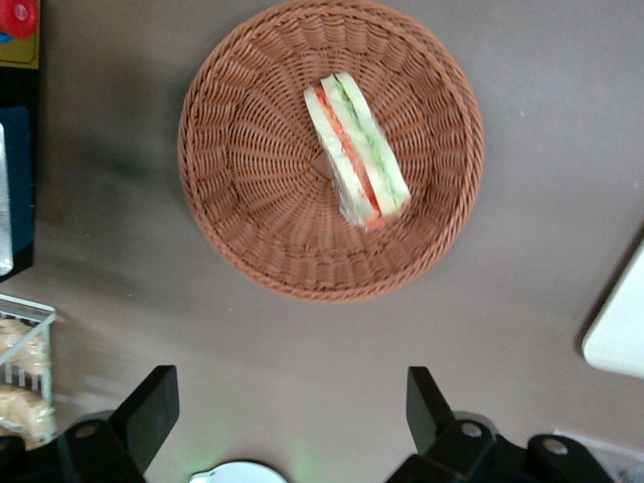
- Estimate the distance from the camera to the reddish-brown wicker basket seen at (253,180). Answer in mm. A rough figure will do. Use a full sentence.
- In camera coordinates, the reddish-brown wicker basket seen at (253,180) has a depth of 429 millimetres.
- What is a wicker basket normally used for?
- It is normally used for holding or serving items such as bread or fruit.
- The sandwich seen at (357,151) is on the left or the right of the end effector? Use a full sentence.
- To center on the sandwich seen at (357,151), the arm must translate right.
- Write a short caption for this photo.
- A packaged sandwich rests in a round woven basket on a grey surface, with black gripper fingers below.
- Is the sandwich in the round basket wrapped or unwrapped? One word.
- Wrapped
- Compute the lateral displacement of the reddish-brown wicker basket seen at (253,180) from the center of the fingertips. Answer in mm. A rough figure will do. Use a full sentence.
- The side offset from the fingertips to the reddish-brown wicker basket seen at (253,180) works out to 65 millimetres left.
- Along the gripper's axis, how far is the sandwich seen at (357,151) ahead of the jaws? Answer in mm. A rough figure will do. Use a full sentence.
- Depth-wise, along the approach, the sandwich seen at (357,151) lies in front of the fingers by 185 millimetres.
